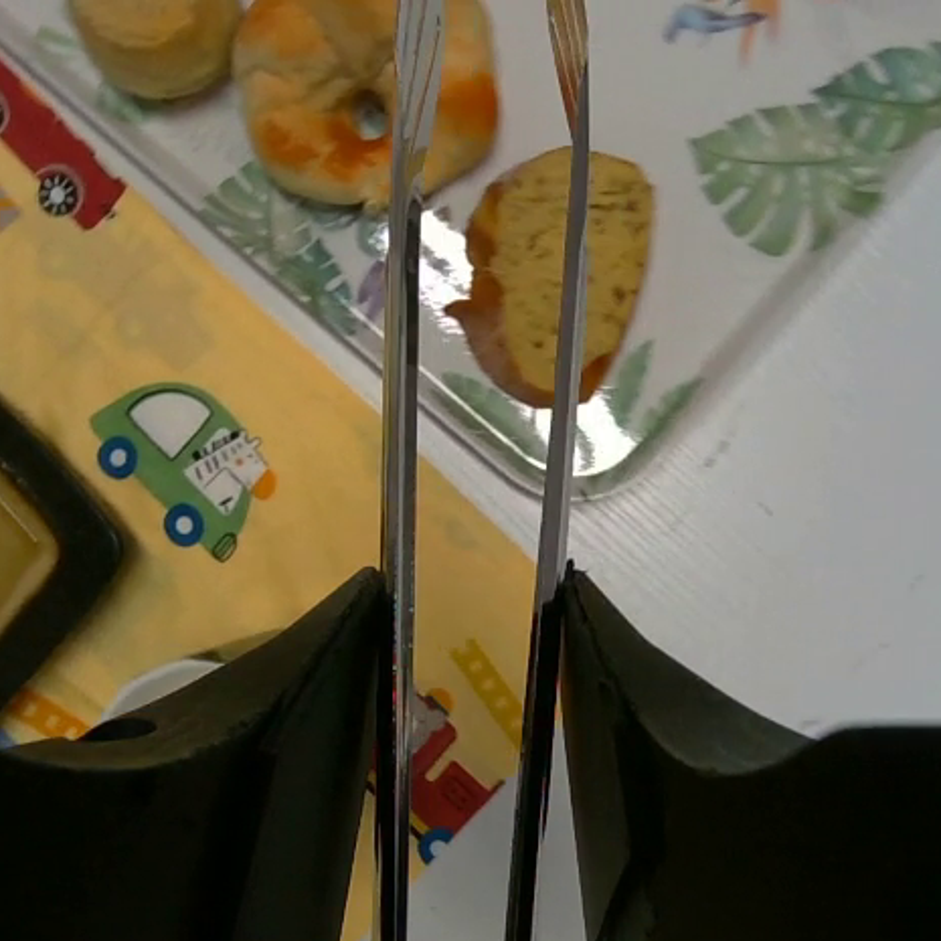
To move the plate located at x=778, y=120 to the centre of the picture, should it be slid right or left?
left
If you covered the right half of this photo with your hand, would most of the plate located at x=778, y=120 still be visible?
no
